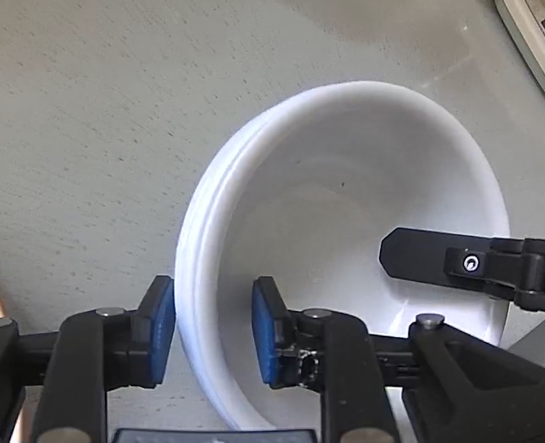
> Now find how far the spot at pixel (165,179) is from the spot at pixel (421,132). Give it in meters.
0.126 meters
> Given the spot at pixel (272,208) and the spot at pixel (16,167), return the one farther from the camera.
The spot at pixel (16,167)
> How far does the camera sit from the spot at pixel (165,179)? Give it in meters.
0.241 meters
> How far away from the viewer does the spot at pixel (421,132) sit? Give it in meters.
0.169 meters
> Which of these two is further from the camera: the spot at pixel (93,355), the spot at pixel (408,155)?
The spot at pixel (408,155)
